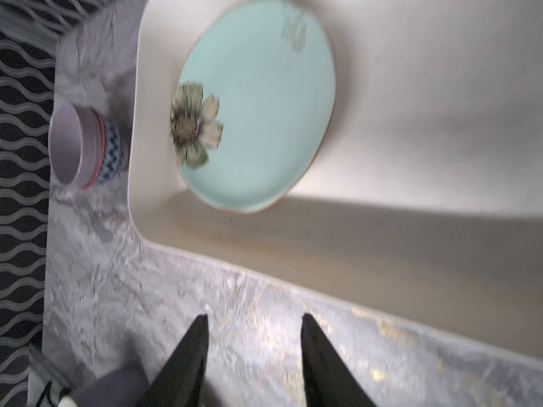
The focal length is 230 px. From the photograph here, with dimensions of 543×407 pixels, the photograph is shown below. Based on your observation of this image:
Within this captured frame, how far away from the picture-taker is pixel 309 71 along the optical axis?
0.197 metres

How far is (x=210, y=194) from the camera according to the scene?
24.6 cm

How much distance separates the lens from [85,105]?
0.438m

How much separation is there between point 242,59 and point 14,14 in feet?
2.152

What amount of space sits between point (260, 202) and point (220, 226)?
89 mm

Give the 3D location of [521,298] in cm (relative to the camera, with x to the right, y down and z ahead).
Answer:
(16.6, 5.9, 16.8)

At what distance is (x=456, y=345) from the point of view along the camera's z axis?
0.183 meters

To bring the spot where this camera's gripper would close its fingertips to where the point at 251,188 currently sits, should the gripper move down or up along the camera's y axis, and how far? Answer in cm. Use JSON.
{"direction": "up", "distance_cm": 6.2}

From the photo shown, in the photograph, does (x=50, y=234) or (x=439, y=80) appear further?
(x=50, y=234)

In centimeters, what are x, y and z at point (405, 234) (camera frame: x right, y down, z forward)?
(10.7, 2.3, 19.5)

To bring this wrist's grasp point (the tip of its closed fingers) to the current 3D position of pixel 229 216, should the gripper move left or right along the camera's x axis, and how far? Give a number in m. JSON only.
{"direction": "left", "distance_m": 0.043}

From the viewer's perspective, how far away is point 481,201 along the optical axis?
6.85 inches

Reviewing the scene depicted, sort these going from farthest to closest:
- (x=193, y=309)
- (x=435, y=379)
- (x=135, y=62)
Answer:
(x=135, y=62)
(x=193, y=309)
(x=435, y=379)

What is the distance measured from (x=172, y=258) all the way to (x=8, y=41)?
0.663 m

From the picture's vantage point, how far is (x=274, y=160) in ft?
0.708

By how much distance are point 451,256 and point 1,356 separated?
2.923ft

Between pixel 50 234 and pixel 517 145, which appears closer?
pixel 517 145

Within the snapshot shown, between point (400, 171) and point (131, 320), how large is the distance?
425 millimetres

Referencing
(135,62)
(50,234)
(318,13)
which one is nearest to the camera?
(318,13)

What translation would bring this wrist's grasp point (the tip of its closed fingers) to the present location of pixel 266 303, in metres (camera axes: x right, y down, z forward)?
(0.002, 0.053, 0.157)

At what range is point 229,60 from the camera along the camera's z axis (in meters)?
0.245

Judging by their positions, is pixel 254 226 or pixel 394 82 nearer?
pixel 394 82

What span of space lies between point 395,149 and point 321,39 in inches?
4.11

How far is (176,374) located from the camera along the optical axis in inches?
2.50

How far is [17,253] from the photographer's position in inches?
20.16

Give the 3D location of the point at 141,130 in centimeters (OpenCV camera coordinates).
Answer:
(-14.6, -7.7, 24.3)

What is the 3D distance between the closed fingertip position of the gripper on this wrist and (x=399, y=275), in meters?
0.153
